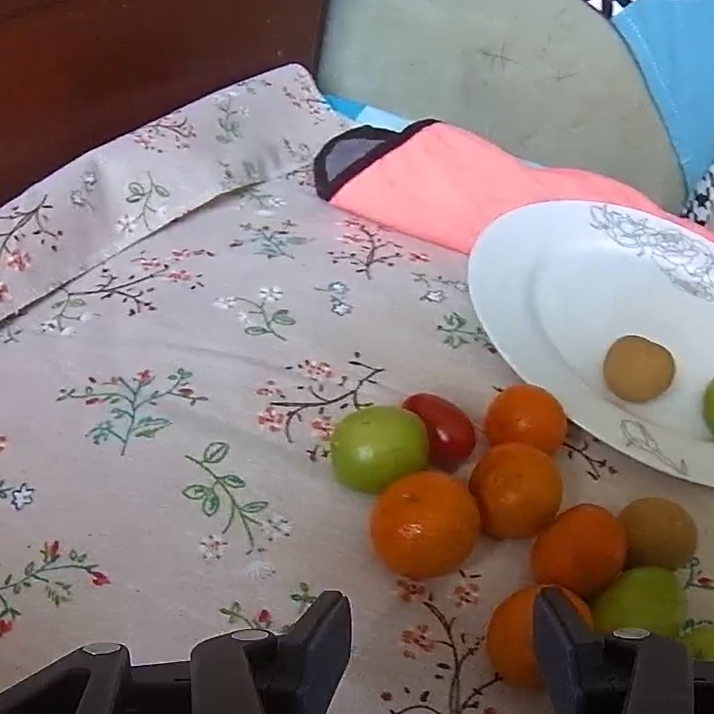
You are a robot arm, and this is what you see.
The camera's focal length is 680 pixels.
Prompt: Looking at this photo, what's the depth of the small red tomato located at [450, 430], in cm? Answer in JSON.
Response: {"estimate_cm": 24.0}

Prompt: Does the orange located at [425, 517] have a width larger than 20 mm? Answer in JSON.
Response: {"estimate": true}

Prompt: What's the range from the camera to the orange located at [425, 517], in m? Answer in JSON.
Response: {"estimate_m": 0.201}

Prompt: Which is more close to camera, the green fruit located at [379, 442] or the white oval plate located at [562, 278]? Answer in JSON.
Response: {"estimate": "green fruit"}

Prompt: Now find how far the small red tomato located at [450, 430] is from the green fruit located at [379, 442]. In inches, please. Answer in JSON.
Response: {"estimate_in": 1.3}

